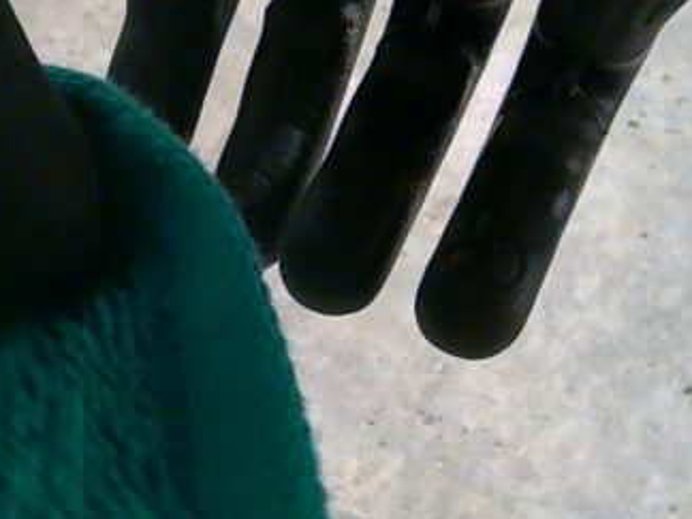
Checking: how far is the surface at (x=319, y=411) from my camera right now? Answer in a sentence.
It's roughly 734 millimetres from the lens.
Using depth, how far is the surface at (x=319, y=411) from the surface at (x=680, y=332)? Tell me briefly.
Estimated: 333 millimetres.
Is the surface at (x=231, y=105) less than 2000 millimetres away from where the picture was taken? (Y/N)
Y.
